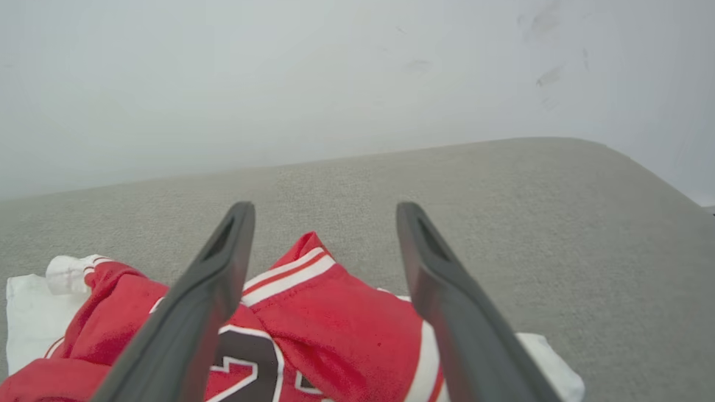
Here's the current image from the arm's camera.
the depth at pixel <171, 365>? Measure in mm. 61
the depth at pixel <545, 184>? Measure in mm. 371
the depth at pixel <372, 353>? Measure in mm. 166
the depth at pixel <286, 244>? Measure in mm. 308
